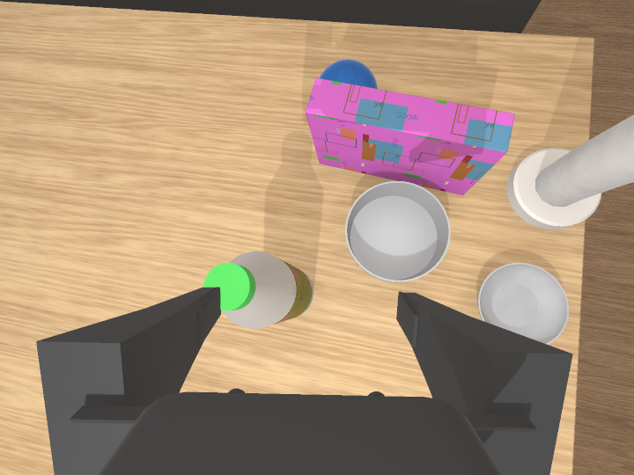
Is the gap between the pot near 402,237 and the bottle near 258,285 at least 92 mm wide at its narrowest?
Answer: no
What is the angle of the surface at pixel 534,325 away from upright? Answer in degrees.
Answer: 60°
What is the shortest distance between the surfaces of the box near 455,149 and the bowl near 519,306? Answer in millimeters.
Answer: 89 mm
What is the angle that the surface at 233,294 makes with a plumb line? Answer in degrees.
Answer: 90°
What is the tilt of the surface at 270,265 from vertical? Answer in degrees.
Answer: 24°
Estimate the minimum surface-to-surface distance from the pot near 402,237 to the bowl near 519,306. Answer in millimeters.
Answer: 51 mm
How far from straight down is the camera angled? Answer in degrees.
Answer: 12°
